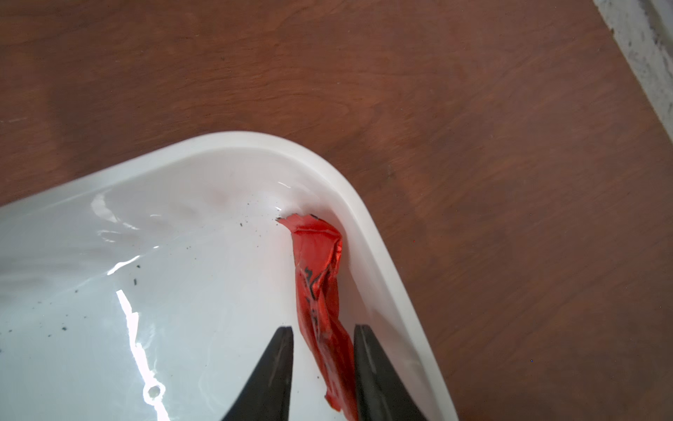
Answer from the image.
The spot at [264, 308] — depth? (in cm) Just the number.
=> 13.6
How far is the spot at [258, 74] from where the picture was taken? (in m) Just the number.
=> 0.155
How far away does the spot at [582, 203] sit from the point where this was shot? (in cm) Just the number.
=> 18.4
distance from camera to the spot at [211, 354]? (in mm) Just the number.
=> 129
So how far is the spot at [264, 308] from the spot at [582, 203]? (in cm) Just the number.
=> 24.7
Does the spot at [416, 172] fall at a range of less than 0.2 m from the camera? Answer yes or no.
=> yes
